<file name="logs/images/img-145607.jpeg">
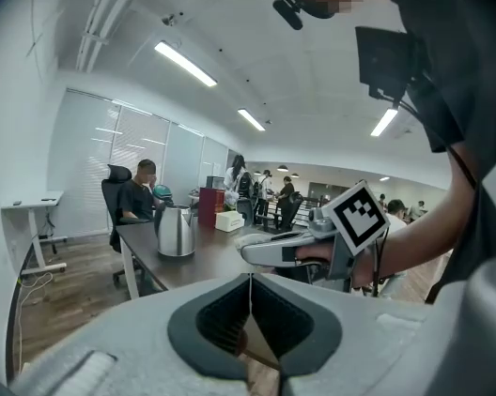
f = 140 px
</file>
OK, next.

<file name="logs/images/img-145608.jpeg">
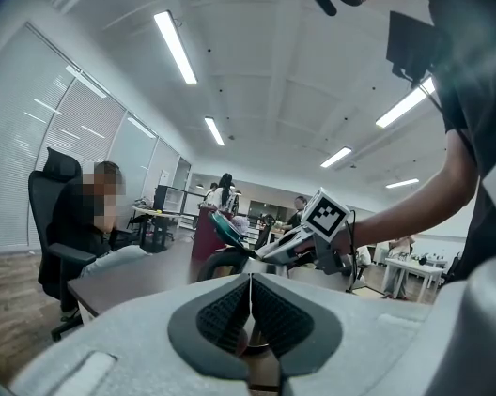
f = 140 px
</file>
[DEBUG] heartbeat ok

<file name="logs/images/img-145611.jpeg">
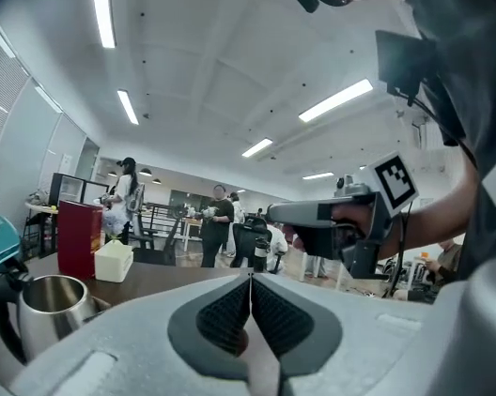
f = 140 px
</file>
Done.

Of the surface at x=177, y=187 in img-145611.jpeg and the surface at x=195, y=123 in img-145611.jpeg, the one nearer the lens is the surface at x=195, y=123 in img-145611.jpeg.
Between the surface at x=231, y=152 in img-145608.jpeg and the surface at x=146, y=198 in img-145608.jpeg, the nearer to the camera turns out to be the surface at x=146, y=198 in img-145608.jpeg.
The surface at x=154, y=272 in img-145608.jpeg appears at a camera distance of 0.4 metres.
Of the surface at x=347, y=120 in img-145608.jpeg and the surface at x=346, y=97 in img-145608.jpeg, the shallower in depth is the surface at x=346, y=97 in img-145608.jpeg.
